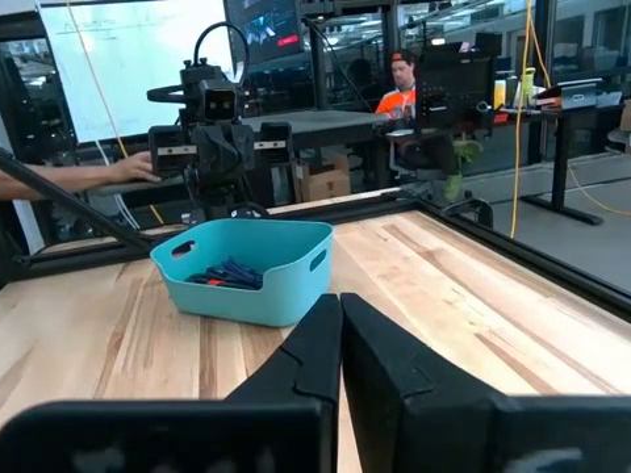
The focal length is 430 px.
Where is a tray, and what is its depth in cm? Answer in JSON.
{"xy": [267, 300], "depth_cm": 44.7}
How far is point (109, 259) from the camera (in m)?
0.714
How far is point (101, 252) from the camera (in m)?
0.724
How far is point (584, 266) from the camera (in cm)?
228.0
